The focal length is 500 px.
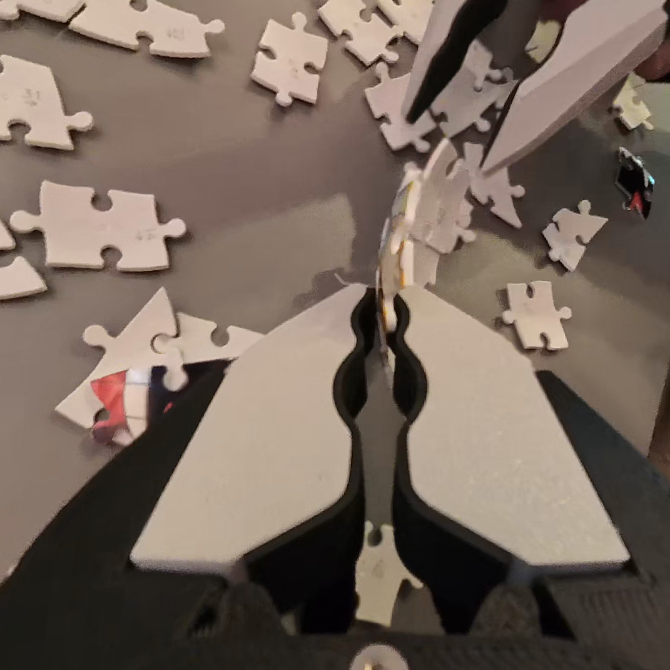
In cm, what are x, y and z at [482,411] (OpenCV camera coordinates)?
(2.6, 1.3, 8.3)

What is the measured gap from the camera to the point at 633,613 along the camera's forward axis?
0.180 feet

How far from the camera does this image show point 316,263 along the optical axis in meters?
0.176

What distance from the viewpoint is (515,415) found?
0.270ft

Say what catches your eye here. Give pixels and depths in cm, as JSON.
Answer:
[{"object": "bench", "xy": [236, 169], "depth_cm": 17.4}]

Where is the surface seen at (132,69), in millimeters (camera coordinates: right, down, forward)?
(-64, -86, 168)

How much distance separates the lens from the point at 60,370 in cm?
14.0

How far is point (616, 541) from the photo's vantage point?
62mm

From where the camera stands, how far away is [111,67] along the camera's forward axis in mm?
166

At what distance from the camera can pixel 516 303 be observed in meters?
0.204

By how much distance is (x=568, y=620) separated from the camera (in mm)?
55
